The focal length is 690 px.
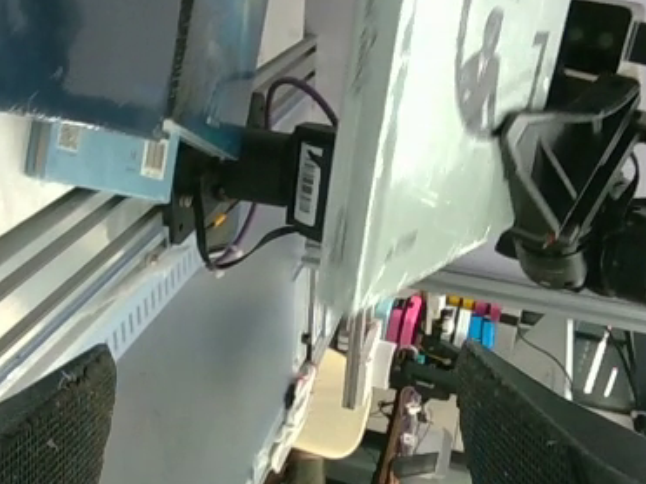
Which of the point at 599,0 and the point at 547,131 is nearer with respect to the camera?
the point at 547,131

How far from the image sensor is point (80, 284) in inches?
16.27

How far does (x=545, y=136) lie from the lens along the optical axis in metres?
0.329

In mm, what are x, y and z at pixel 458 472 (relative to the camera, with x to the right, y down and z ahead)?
(849, 1449, 4282)

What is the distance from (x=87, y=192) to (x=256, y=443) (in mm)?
579

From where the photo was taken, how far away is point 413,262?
27.6 centimetres

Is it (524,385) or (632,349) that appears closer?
(524,385)

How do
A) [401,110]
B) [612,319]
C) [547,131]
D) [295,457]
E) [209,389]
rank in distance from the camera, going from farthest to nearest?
[295,457], [612,319], [209,389], [547,131], [401,110]

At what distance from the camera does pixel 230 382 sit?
73.9cm

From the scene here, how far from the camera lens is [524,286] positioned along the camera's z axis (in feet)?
2.952

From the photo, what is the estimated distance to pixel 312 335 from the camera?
3.684 ft

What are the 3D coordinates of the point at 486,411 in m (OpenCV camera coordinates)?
(0.029, 0.030, 0.122)

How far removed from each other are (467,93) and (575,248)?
0.195 meters

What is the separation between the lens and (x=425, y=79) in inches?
9.20

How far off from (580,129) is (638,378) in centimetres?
75.2

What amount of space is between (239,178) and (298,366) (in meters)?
0.562

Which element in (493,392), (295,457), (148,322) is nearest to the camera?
(493,392)

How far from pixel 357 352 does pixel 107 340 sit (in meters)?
1.130

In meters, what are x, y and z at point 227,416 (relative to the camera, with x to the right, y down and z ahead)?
(-0.106, 0.194, 0.747)

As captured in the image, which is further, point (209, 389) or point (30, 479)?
point (209, 389)

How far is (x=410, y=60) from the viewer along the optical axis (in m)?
0.222

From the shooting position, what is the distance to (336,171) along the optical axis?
23.7 centimetres

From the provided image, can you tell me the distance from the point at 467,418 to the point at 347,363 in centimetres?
145.8
